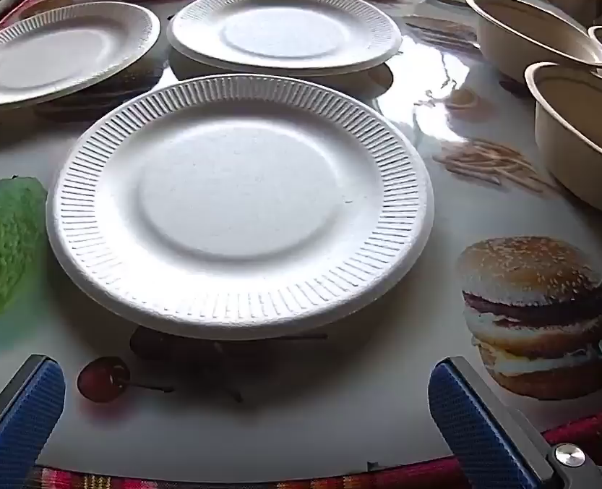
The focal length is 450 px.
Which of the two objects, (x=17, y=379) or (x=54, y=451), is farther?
(x=54, y=451)

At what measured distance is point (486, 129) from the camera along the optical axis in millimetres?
263

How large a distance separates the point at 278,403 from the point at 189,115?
166 mm

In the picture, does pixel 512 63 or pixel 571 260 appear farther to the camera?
pixel 512 63

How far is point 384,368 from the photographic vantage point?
0.15 m

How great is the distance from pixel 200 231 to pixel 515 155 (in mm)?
192

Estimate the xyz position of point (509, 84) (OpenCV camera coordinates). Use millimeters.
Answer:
(173, -126, 316)

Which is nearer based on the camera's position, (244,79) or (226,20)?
(244,79)

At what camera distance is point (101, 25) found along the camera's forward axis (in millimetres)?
313

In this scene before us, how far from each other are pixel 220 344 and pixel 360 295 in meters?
0.05

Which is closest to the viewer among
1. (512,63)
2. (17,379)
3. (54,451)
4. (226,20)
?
(17,379)

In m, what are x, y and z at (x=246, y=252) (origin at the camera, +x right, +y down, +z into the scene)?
(-0.022, 0.003, 0.180)

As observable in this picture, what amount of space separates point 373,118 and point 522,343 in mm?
139

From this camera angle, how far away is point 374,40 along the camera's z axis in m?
0.31

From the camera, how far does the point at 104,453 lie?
122 millimetres

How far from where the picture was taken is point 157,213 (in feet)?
0.62

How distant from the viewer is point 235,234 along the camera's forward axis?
0.19 m

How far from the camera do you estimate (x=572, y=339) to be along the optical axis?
6.43 inches

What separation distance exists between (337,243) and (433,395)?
0.09 m

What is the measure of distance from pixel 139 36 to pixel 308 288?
0.787 feet

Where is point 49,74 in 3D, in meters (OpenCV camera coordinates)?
(-0.178, -0.123, 0.265)

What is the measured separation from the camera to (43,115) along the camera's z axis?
23.9 centimetres

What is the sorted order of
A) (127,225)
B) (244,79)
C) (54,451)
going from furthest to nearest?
(244,79) > (127,225) > (54,451)
